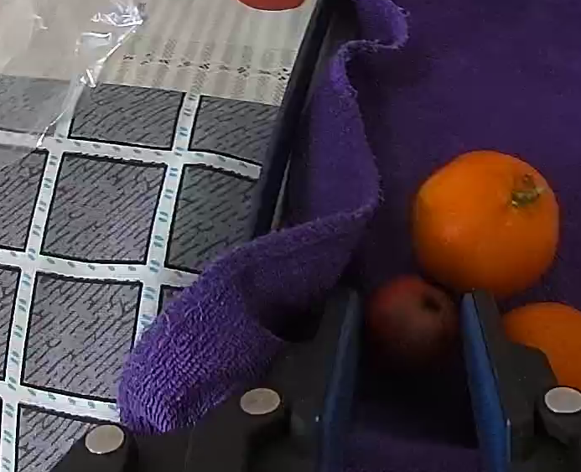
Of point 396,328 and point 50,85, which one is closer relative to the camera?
point 396,328

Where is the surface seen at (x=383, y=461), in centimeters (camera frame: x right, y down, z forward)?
(1.7, 4.6, 9.7)

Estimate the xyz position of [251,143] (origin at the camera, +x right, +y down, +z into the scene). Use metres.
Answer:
(-0.013, -0.029, 0.163)

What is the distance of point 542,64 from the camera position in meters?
0.189

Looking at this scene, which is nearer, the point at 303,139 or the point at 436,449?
the point at 436,449

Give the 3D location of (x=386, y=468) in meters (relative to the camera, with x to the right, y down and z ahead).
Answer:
(0.017, 0.047, 0.096)

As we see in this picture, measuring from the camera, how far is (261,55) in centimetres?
19.0

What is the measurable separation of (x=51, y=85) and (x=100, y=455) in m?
0.134

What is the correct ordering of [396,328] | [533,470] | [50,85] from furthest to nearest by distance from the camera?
[50,85]
[396,328]
[533,470]

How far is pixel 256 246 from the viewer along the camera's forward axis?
0.355ft

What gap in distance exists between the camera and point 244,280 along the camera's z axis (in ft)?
0.342

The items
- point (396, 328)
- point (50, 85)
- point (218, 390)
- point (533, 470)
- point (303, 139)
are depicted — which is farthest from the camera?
point (50, 85)

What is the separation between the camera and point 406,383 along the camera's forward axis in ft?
0.426

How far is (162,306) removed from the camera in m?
0.137

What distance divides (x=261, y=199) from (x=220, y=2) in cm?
12.1

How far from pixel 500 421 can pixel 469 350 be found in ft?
0.092

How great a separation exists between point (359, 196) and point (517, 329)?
52 millimetres

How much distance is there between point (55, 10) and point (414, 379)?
0.170 metres

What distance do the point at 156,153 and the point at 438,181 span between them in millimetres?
87

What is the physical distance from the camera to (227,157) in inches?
6.25

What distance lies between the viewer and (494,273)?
123mm

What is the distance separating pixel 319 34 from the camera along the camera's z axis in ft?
0.489

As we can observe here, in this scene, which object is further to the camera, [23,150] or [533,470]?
[23,150]
